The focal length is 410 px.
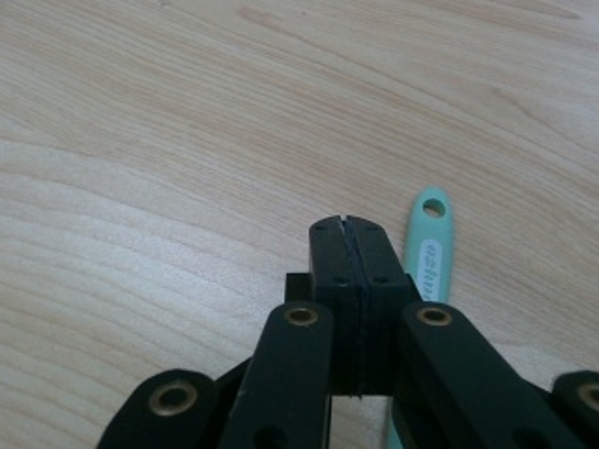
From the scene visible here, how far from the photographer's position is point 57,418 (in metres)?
0.12

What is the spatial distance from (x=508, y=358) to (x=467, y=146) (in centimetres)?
7.8

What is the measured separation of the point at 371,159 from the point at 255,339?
0.08 metres

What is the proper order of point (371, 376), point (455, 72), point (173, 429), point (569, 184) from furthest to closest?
1. point (455, 72)
2. point (569, 184)
3. point (371, 376)
4. point (173, 429)

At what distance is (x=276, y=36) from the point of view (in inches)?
7.08

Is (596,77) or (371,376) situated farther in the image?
(596,77)

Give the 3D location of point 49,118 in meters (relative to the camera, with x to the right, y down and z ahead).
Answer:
(-0.100, -0.042, 0.164)

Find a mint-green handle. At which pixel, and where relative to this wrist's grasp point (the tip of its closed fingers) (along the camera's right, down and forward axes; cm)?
(431, 253), offset (3.2, 0.3, 1.9)

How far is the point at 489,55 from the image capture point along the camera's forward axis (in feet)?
0.57

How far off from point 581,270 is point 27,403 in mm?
180

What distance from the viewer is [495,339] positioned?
0.414 feet

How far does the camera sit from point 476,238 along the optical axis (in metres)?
0.14

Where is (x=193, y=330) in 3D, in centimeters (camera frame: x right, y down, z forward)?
(-3.3, 3.4, 13.0)

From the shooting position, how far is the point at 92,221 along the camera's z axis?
0.477ft

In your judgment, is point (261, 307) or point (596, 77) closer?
point (261, 307)

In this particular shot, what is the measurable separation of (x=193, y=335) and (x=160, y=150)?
7.2cm

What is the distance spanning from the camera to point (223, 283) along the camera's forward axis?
0.444 feet

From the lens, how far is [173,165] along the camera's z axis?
15.4 cm
